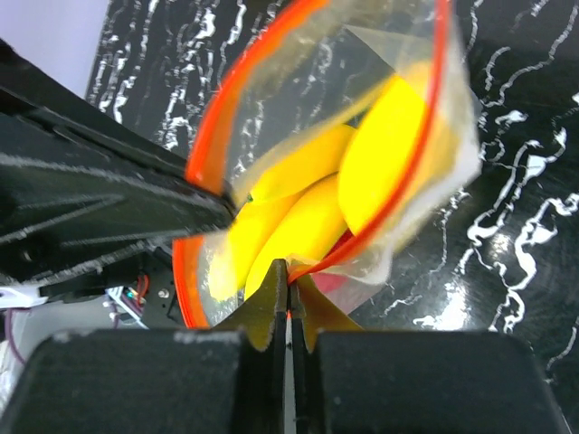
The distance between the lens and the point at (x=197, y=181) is 117 mm.
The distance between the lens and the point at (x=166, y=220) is 122 mm.
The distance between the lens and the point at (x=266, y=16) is 446 mm.
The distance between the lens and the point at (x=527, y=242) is 316 mm.
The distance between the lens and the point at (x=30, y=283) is 125 mm.
